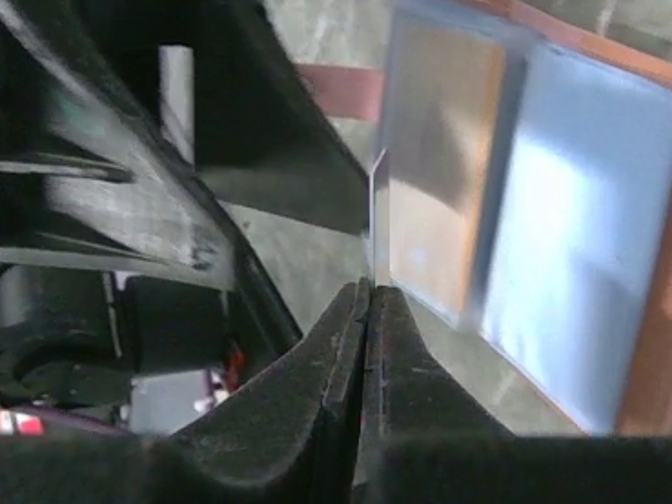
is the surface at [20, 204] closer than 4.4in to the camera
No
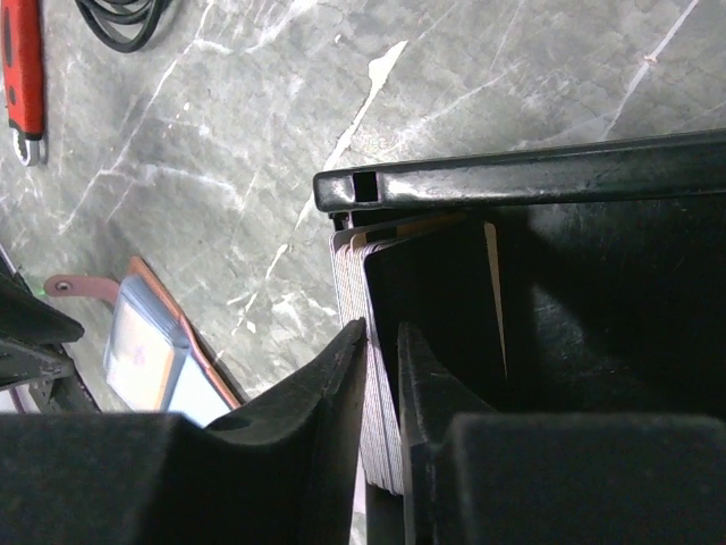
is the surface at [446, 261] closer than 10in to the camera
Yes
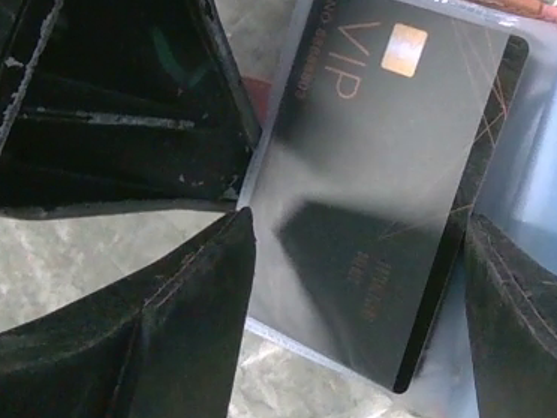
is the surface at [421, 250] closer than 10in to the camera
Yes
